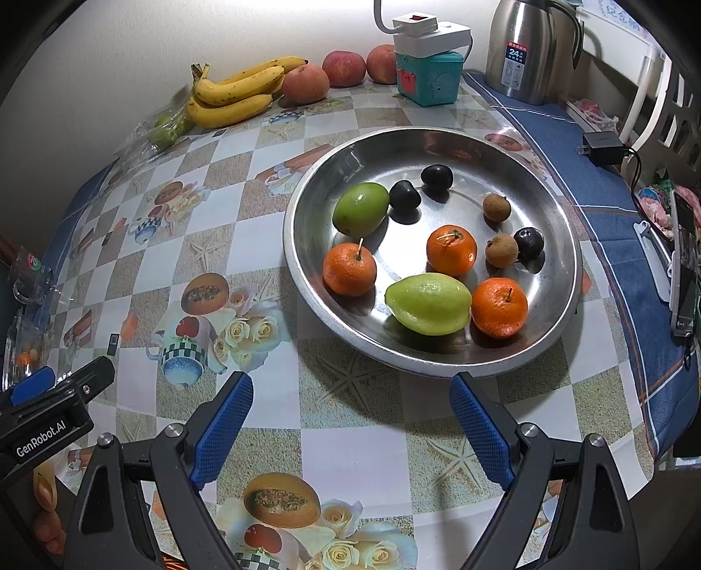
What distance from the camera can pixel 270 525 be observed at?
0.128 metres

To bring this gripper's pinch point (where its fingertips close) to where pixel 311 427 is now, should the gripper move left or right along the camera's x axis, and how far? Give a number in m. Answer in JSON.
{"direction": "left", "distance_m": 0.026}

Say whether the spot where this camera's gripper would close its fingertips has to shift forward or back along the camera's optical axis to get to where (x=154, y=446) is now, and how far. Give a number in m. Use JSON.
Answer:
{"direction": "back", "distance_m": 0.074}

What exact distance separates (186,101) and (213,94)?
0.162 meters

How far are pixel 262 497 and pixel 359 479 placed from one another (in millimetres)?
68

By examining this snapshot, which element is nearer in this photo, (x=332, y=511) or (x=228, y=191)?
(x=332, y=511)

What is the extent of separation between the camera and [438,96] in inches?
11.12

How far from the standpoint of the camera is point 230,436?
0.270ft

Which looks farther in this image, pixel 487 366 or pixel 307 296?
pixel 307 296

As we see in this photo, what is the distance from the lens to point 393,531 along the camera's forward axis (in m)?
0.121

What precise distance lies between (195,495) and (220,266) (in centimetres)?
21.0

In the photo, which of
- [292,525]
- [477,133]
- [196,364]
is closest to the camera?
[292,525]

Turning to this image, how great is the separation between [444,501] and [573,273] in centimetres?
18.3

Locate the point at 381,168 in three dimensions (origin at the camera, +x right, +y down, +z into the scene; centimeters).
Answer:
(3.2, -13.0, 23.9)

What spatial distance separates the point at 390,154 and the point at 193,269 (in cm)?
22.2

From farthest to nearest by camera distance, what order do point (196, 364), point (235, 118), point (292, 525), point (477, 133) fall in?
point (235, 118), point (477, 133), point (196, 364), point (292, 525)

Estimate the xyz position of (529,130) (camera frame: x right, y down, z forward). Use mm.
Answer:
(261, -248, 265)

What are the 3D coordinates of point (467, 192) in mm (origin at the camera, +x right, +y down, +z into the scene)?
(113, -104, 224)

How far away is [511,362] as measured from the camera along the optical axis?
0.130m

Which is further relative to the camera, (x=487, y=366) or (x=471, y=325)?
(x=471, y=325)

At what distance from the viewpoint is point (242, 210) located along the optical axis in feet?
0.812

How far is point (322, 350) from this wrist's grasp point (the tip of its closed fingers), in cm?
5.6

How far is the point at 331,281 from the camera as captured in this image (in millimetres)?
175

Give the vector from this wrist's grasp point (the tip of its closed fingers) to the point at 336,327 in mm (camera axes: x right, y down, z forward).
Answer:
(-8, -22, 24)

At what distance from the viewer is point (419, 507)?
127mm

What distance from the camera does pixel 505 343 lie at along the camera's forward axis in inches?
6.10

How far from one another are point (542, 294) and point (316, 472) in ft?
0.678
